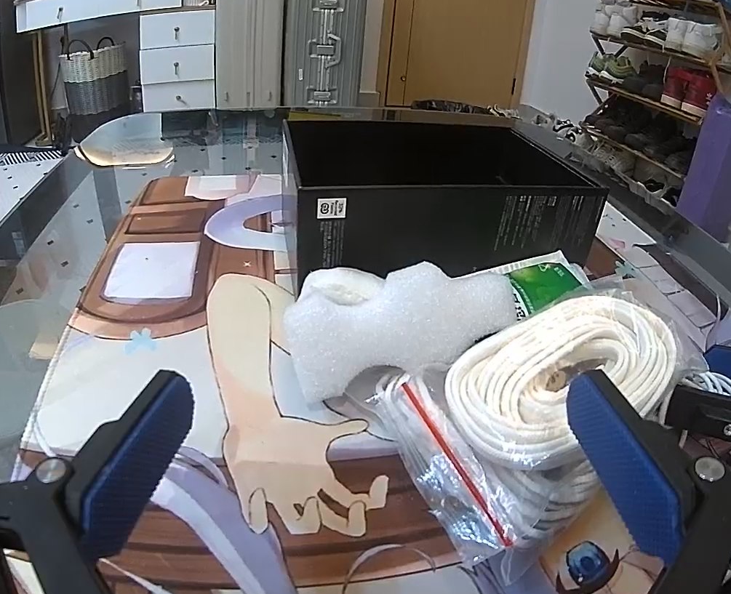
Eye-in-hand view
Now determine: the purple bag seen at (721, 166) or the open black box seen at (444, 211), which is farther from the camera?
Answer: purple bag
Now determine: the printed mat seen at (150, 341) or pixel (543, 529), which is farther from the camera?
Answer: printed mat seen at (150, 341)
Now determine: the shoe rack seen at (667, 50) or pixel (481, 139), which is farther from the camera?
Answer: shoe rack seen at (667, 50)
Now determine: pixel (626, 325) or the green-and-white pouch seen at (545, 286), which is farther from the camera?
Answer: green-and-white pouch seen at (545, 286)
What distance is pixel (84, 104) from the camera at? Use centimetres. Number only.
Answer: 160.7
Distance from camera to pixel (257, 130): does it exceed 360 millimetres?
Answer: Yep
